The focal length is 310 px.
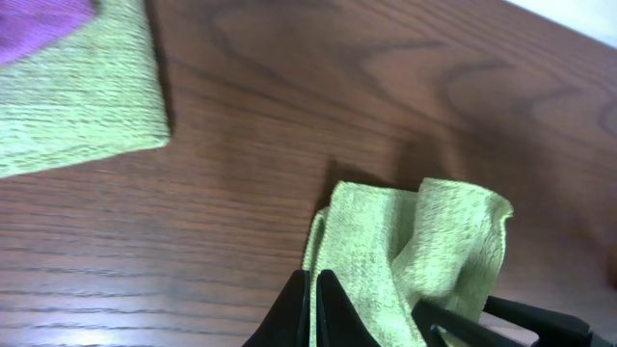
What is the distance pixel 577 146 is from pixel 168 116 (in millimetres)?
412

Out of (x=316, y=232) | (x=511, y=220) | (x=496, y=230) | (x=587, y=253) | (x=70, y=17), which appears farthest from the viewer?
(x=587, y=253)

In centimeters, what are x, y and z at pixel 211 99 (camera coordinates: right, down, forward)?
(-6.5, -4.9, 20.5)

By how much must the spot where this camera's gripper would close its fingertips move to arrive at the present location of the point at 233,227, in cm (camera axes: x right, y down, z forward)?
(-5.0, 0.2, 11.2)

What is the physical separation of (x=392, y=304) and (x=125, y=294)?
17.7 centimetres

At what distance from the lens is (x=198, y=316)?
0.20 metres

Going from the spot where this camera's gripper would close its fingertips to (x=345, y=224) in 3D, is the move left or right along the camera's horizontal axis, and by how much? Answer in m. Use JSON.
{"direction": "right", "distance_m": 0.025}

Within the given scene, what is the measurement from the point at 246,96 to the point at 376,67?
109 mm

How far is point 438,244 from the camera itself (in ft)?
0.63

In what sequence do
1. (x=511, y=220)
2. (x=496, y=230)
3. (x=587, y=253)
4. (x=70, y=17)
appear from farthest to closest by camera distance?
1. (x=587, y=253)
2. (x=511, y=220)
3. (x=496, y=230)
4. (x=70, y=17)

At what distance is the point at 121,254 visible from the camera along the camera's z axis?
0.603ft

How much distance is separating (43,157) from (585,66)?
19.81 inches

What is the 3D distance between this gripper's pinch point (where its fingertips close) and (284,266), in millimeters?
129

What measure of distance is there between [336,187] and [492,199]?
3.89 inches

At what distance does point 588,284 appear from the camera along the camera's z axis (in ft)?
1.12

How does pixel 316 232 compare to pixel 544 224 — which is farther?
pixel 544 224

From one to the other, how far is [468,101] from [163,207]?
26.8 centimetres

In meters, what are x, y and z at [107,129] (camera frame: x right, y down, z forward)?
(-0.105, -0.023, 0.159)

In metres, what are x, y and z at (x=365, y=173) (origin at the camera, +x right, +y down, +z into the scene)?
(0.043, -0.001, 0.245)

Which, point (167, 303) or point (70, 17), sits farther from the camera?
point (167, 303)

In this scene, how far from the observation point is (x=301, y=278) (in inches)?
3.33

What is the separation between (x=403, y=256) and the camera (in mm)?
210

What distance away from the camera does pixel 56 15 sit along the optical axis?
14.5 cm

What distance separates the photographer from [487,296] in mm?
190

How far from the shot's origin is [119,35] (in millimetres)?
160

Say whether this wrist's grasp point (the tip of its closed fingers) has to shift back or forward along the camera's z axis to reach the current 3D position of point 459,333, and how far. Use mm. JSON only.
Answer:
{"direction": "forward", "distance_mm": 75}

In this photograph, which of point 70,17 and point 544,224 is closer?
point 70,17
